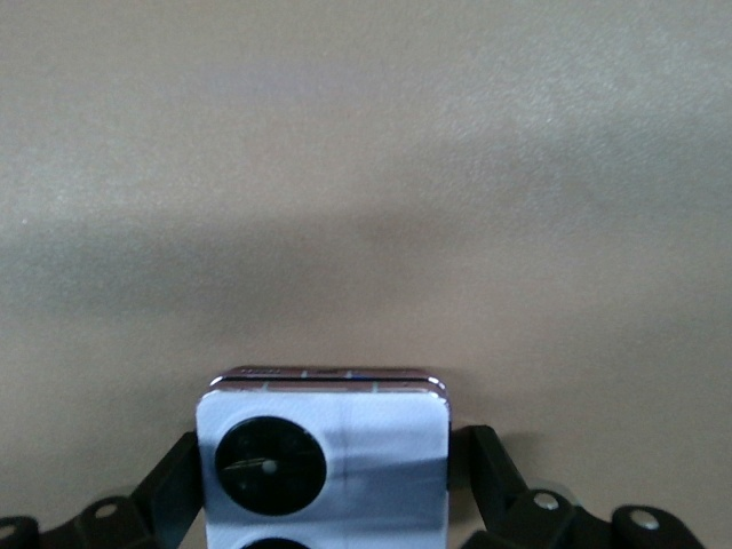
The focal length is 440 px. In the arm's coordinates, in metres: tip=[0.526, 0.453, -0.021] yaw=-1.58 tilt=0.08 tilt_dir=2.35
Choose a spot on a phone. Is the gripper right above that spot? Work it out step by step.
Phone: pixel (324, 458)
Where the gripper would land: (339, 437)
Offset right in the image ≈ 0.000 m
Offset up in the image ≈ 0.014 m, ignoring height (the point only appears below the landing spot because of the viewpoint)
Image right, in the arm's axes = (cos(yaw), sin(yaw)) = (cos(-1.58), sin(-1.58)) = (-0.009, -1.000)
Image up, in the arm's axes = (-sin(yaw), cos(yaw)) = (1.000, -0.009)
Move = offset right × image right + offset up × image up = 0.000 × (-0.009, -1.000) + 0.014 × (1.000, -0.009) = (0.014, 0.000) m
Goal = tip + move = (0.526, 0.453) + (0.014, 0.000) = (0.540, 0.453) m
Length of the move = √(0.014² + 0.000²) = 0.014 m
Lined up (within 0.02 m)? 0.014 < 0.02, so yes
